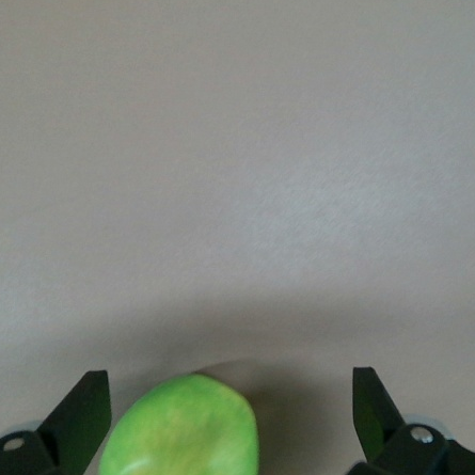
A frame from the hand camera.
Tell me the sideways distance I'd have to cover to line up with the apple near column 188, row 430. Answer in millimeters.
Relative to the jaws, the side-to-side position of the apple near column 188, row 430 is 22 mm to the left.
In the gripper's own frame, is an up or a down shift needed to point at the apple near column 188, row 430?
For pointing at the apple near column 188, row 430, the required vertical shift in gripper coordinates is down.
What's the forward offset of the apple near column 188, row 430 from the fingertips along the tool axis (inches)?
To be level with the apple near column 188, row 430, the gripper must still advance 1.0 in.
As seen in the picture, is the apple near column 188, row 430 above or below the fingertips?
In the picture, the apple near column 188, row 430 is below the fingertips.
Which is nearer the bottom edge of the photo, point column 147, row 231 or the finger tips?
The finger tips are nearer the bottom of the photo than point column 147, row 231.
